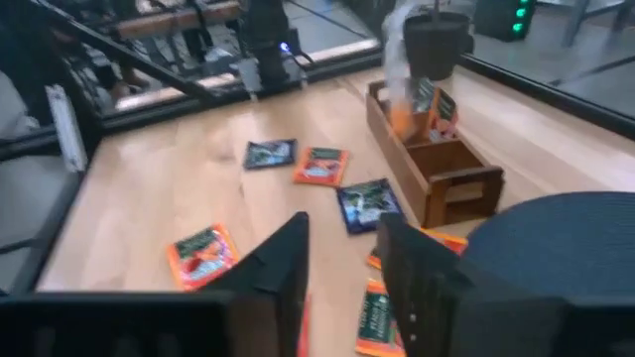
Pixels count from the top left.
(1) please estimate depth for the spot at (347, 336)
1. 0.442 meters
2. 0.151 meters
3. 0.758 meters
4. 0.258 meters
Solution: 4
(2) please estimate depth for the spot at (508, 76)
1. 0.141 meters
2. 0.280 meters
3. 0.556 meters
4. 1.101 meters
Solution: 3
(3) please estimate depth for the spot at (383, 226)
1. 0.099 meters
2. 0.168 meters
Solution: 1
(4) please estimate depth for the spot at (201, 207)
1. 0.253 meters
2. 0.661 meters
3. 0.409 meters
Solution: 3
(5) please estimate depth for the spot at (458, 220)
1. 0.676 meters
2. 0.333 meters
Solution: 2
